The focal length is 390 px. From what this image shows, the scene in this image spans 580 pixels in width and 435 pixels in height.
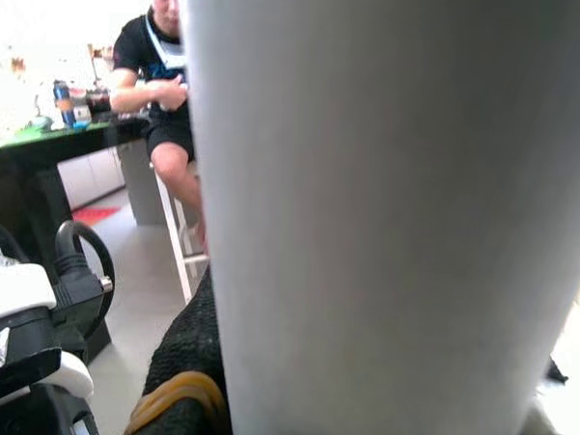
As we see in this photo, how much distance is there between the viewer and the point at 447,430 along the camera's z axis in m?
0.06

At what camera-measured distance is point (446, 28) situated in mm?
40

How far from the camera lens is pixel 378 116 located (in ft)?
0.14

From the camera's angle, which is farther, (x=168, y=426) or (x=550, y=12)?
(x=168, y=426)

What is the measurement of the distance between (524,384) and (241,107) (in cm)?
5.9

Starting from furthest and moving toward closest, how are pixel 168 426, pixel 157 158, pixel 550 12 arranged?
pixel 157 158 > pixel 168 426 > pixel 550 12

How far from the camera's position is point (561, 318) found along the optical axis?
0.186 feet

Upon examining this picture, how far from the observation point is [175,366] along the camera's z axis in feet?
0.22

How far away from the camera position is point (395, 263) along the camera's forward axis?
5.0cm

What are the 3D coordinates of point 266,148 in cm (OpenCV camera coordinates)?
(-0.3, -0.9, 5.0)

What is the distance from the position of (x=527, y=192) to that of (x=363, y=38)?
2.6cm

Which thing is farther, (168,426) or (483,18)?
(168,426)

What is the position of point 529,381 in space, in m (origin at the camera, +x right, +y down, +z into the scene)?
(0.037, 0.025, 0.061)

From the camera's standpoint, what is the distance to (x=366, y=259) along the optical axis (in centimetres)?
5.0

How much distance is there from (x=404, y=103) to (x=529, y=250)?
0.03m

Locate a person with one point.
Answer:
[157,88]

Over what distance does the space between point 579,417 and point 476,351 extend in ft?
0.09

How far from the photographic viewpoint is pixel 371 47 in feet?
0.14
